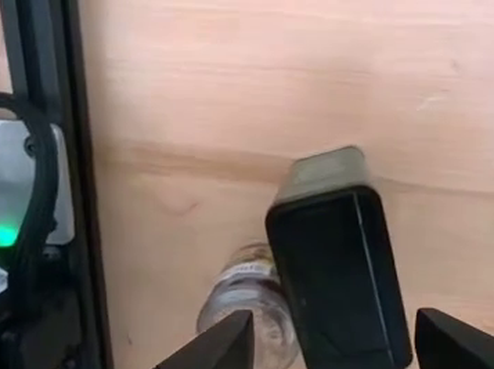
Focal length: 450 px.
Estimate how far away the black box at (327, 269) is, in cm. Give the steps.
True size ≈ 3.1 cm
Edges: (281, 280), (391, 255)
Apparent size = √((391 - 281)² + (280 - 255)²) = 113 px
Distance = focal length · true size / apparent size = 450 · 3.1 / 113 = 12.3 cm
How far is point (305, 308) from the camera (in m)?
0.127
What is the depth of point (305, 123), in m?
0.186
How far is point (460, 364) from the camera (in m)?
0.079
